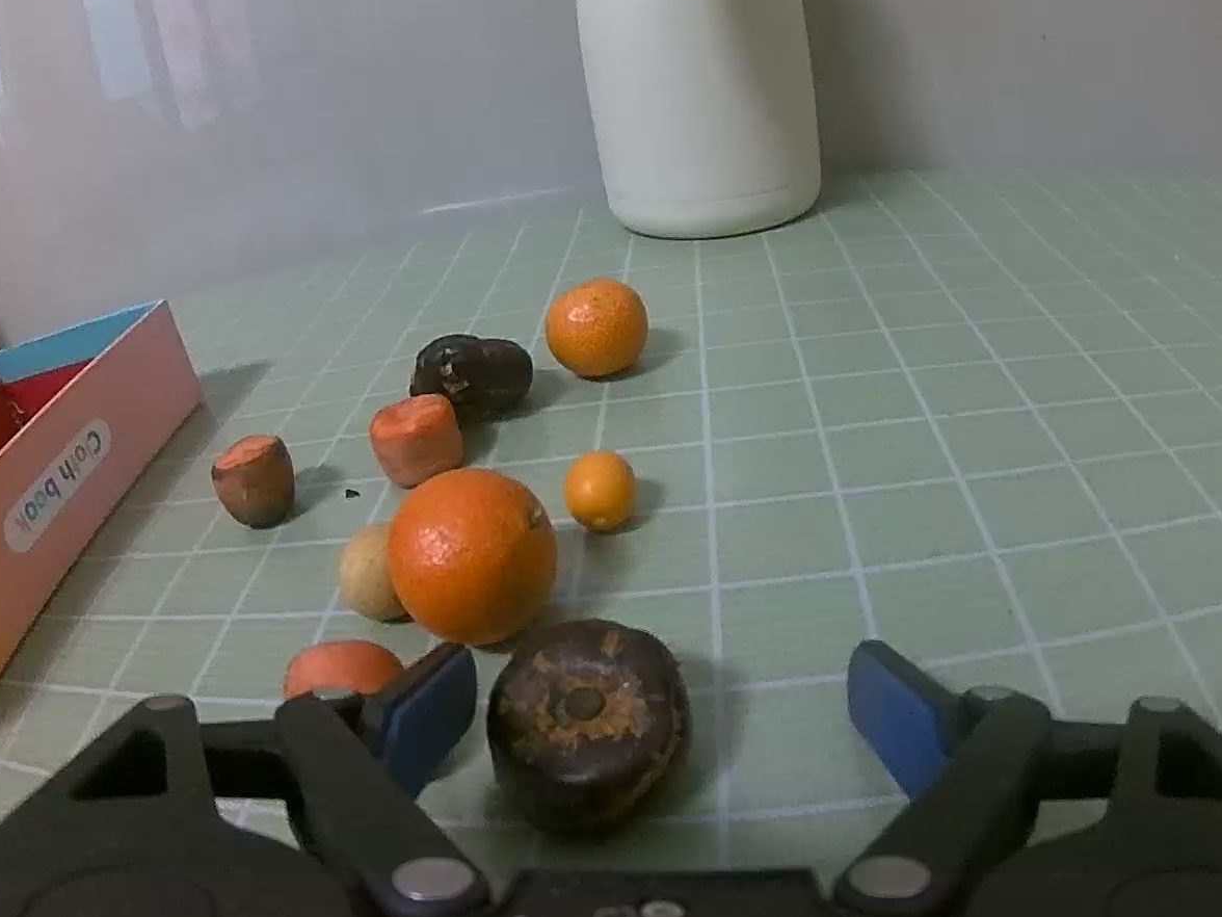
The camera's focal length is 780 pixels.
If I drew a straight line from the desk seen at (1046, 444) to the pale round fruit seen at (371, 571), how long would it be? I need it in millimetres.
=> About 196 millimetres apart.
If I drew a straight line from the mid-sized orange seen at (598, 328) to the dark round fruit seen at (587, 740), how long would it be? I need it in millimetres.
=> About 172 millimetres apart.
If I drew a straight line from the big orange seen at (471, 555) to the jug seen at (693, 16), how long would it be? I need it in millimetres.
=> About 299 millimetres apart.
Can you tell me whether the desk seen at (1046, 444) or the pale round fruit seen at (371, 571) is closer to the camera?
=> The pale round fruit, by the look of it.
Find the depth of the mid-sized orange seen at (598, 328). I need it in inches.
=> Roughly 10.7 inches.
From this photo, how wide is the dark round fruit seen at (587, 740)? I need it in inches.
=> 1.5 inches or so.
